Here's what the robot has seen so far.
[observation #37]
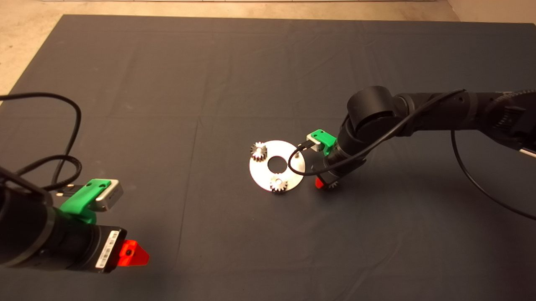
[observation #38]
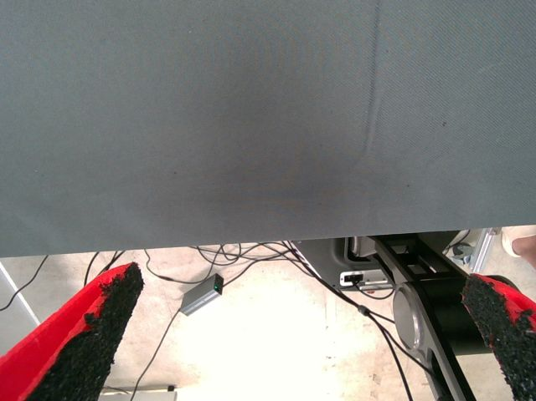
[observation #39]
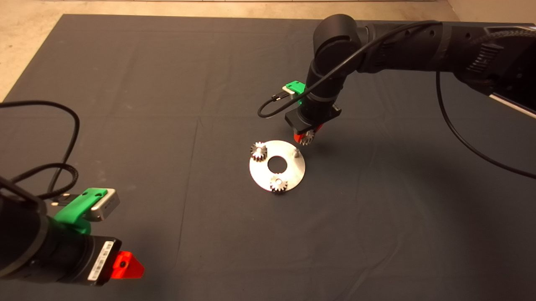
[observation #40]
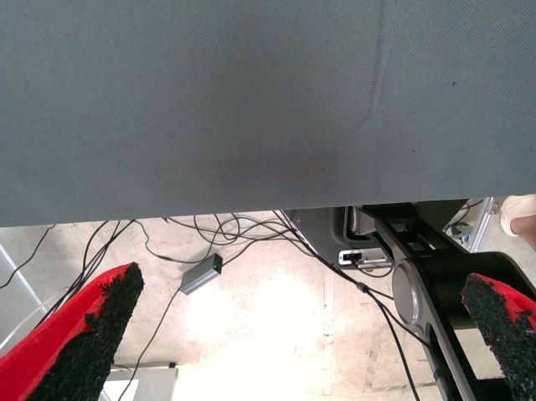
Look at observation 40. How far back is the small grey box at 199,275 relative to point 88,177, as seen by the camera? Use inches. The small grey box at 199,275 is farther by 46.6 inches.
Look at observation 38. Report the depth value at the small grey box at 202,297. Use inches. Somewhere near 54.3 inches.
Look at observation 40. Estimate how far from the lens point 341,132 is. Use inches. It's roughly 8.2 inches from the lens.
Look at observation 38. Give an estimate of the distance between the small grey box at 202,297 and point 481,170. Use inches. It comes to 51.6 inches.
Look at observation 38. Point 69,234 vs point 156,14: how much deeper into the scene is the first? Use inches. 2.8 inches, approximately.
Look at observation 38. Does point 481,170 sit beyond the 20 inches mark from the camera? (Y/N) N
